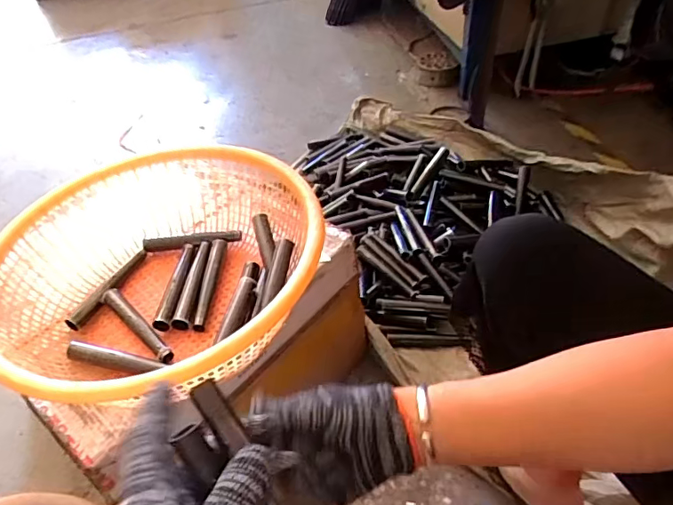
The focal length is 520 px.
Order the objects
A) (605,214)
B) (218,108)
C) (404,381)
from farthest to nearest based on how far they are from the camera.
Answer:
(218,108) > (605,214) > (404,381)

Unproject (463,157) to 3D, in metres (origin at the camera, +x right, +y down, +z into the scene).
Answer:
(0.322, -0.241, 1.339)

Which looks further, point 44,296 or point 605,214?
point 605,214

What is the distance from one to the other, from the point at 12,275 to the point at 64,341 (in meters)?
0.109

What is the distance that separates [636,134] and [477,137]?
0.477 meters

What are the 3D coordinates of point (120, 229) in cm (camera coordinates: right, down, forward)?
(-32.3, -3.4, 75.0)

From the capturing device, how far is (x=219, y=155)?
0.722 metres

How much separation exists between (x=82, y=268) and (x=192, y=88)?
1.243 meters

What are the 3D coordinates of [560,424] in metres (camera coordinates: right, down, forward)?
(0.154, 0.119, 0.369)

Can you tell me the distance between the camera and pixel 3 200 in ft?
4.497

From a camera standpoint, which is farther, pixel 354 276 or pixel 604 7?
pixel 604 7

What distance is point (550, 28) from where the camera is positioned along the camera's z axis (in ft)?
4.625

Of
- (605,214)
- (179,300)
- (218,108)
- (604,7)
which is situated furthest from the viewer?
(218,108)

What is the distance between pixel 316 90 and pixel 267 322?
1350mm

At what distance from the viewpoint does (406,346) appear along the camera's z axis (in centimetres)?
92.8

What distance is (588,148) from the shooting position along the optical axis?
1.360m

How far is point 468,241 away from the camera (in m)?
1.031

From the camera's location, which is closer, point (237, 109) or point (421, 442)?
point (421, 442)

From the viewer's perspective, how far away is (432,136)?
1369mm

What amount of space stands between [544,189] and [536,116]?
37.2 cm

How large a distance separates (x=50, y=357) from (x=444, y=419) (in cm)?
48.6

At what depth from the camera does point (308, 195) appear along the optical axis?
24.54 inches

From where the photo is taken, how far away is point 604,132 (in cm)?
146.3
